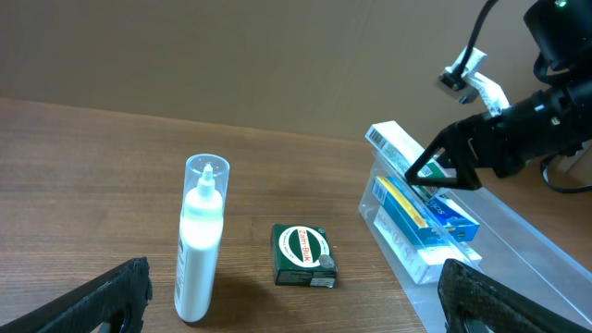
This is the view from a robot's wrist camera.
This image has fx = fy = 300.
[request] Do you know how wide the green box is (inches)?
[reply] 2.5
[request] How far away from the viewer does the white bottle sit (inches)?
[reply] 8.0
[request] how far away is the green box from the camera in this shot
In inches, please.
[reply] 11.8
